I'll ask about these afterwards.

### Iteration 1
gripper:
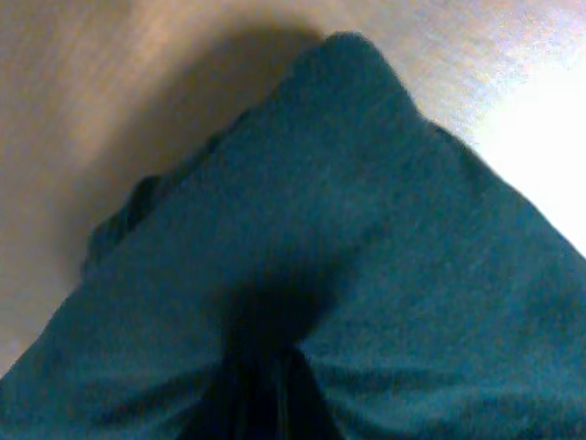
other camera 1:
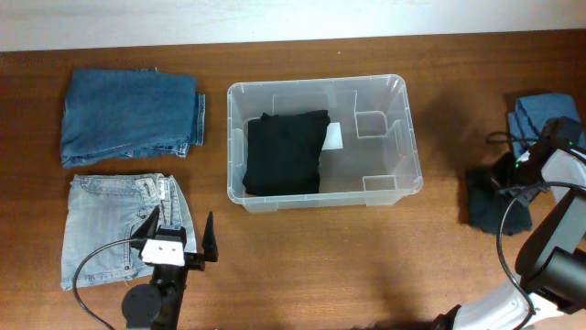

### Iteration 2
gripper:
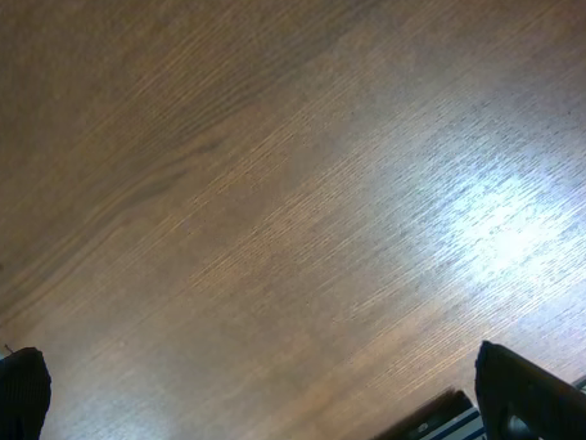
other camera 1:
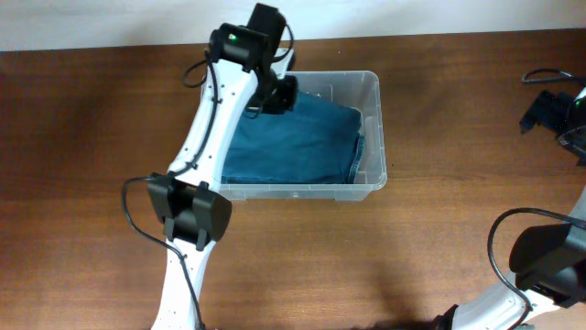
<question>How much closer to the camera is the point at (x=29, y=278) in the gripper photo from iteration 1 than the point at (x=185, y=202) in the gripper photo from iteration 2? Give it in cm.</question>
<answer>21.1</answer>
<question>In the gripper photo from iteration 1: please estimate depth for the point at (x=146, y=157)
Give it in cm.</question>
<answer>10.2</answer>
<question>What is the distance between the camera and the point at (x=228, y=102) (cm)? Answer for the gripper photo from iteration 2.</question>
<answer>30.8</answer>
